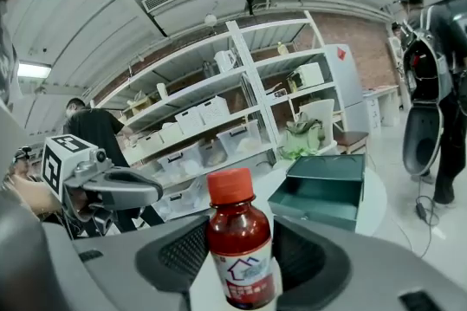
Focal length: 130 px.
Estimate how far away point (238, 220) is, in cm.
8.9
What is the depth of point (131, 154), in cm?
131.8
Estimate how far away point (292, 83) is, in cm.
137.5
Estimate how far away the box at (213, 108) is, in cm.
136.5
